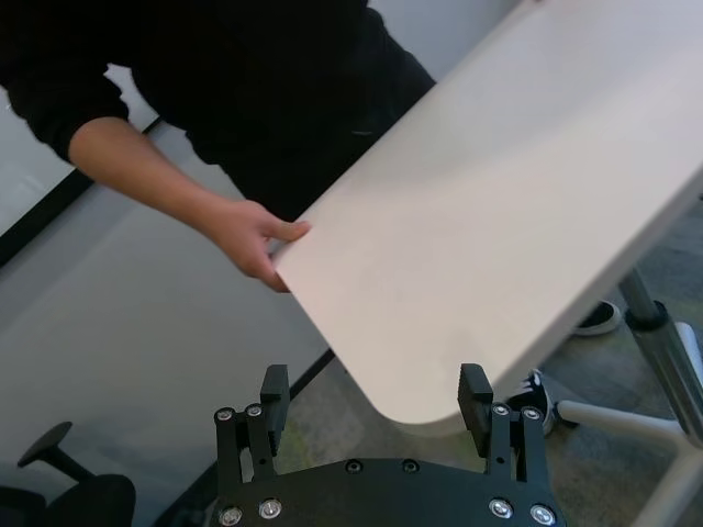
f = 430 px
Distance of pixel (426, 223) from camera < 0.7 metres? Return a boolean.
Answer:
true
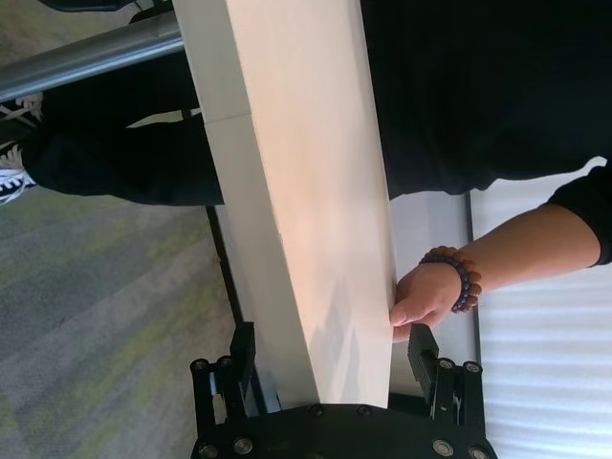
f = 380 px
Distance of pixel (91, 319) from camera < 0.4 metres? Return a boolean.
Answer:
false
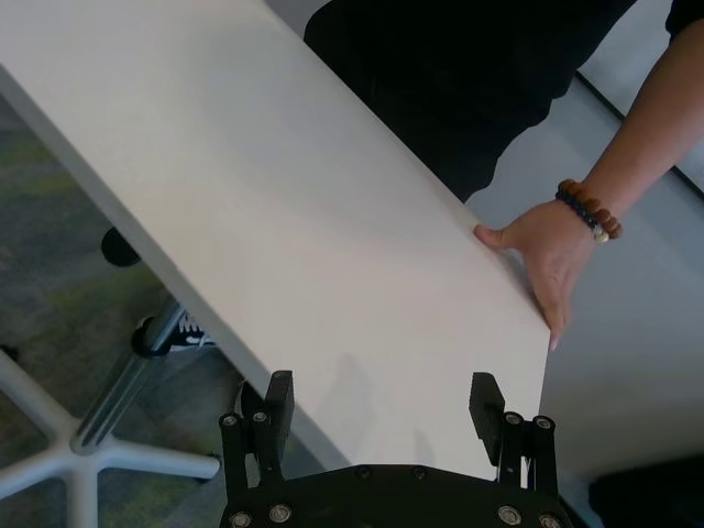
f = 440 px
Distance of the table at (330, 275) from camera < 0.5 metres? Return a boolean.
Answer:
true
